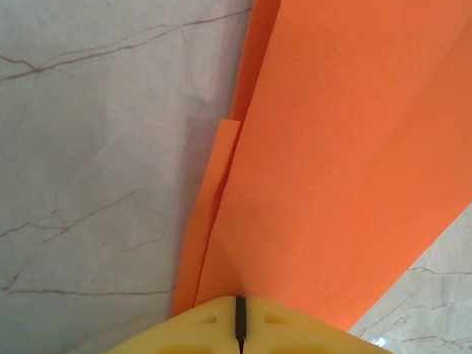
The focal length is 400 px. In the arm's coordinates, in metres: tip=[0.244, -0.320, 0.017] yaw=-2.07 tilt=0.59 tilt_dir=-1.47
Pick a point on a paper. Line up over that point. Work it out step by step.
Paper: at (375, 109)
Where the gripper would land: (236, 315)
Error right in the image ≈ 0.039 m
Error up in the image ≈ 0.050 m
Image right, in the arm's axes = (cos(yaw), sin(yaw)) = (cos(-2.07), sin(-2.07)) = (-0.479, -0.878)
Image up, in the arm's axes = (-sin(yaw), cos(yaw)) = (0.878, -0.479)
Move = error right × image right + error up × image up = 0.039 × (-0.479, -0.878) + 0.050 × (0.878, -0.479) = (0.025, -0.058) m
New position = tip + move = (0.244, -0.320) + (0.025, -0.058) = (0.269, -0.378) m
Distance to move = √(0.025² + (-0.058)²) = 0.063 m
Already lined up (within 0.02 m)? 0.063 ≥ 0.02, so no
